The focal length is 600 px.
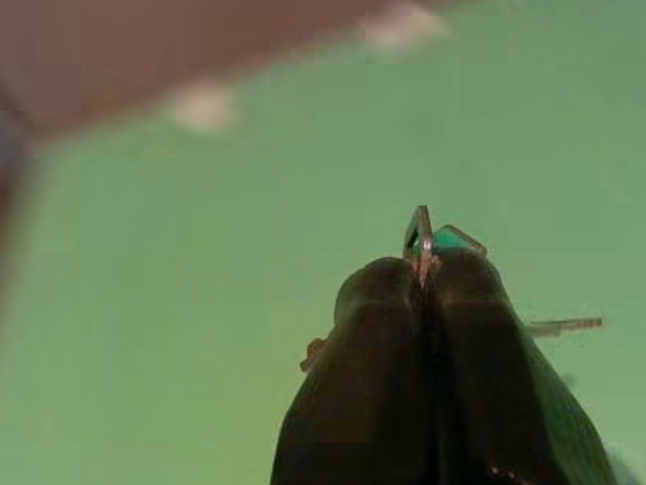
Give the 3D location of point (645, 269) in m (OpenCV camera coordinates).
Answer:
(0.118, 0.010, 0.213)

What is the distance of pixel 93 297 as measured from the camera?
303 mm

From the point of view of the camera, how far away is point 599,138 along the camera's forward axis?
0.264m

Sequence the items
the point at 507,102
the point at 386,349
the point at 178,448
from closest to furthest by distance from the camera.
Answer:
the point at 386,349, the point at 178,448, the point at 507,102

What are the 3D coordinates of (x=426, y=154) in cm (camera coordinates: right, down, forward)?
(5.1, -4.3, 29.4)

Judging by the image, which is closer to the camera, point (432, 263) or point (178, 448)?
point (432, 263)

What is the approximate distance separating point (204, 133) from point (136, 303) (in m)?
0.127

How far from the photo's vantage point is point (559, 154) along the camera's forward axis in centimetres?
26.5

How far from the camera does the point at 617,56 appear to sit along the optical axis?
0.297 m

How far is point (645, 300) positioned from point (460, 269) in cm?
15.6

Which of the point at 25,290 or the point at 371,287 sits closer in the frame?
the point at 371,287

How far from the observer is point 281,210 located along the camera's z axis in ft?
0.989

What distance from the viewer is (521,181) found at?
26.2cm

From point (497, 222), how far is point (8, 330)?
0.791 ft

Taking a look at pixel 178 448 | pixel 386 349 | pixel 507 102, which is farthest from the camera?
pixel 507 102

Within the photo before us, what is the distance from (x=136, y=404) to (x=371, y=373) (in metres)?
0.206

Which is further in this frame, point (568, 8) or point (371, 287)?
point (568, 8)

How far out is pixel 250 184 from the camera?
32.4 centimetres

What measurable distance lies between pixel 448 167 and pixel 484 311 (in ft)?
0.719

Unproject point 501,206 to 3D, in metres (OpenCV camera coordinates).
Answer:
(0.078, -0.015, 0.256)

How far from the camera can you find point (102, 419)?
25.1 centimetres

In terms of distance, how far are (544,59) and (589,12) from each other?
0.172ft

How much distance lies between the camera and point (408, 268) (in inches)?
3.58
